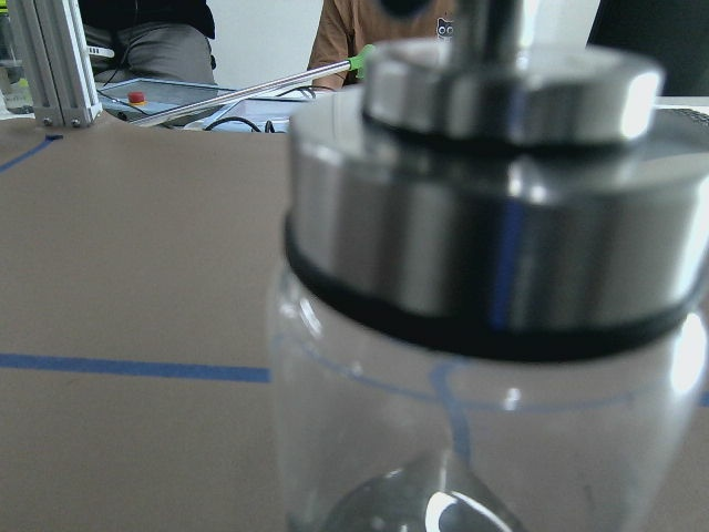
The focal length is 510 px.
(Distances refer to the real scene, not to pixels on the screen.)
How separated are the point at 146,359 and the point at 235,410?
0.062 metres

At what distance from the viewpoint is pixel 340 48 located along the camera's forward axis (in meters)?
1.390

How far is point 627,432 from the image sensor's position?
0.232m

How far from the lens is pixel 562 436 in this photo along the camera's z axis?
227mm

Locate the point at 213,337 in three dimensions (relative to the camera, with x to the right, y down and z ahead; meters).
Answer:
(-0.079, 0.040, 0.282)

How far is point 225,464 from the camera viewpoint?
0.697 feet

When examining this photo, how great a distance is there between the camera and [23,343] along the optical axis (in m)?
0.273

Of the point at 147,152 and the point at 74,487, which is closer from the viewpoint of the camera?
the point at 74,487

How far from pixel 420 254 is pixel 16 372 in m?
0.212

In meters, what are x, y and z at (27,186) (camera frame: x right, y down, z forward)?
(-0.291, -0.069, 0.452)

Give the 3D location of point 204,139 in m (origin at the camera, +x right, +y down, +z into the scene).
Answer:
(-0.171, -0.141, 0.579)

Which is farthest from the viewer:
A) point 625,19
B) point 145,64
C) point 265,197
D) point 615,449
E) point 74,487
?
point 145,64

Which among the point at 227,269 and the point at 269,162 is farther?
the point at 269,162

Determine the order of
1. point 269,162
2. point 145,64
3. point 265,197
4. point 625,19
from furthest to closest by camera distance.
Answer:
point 145,64 > point 625,19 > point 269,162 > point 265,197

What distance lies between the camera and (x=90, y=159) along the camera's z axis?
51.2 cm

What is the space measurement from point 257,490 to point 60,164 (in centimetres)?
42.9

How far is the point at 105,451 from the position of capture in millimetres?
216

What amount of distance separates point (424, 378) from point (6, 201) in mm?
383

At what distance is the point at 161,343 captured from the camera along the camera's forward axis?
0.277 metres

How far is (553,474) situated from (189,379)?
172mm

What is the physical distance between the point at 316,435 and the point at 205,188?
29.3cm

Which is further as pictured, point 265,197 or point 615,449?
point 265,197

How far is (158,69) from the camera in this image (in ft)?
4.515
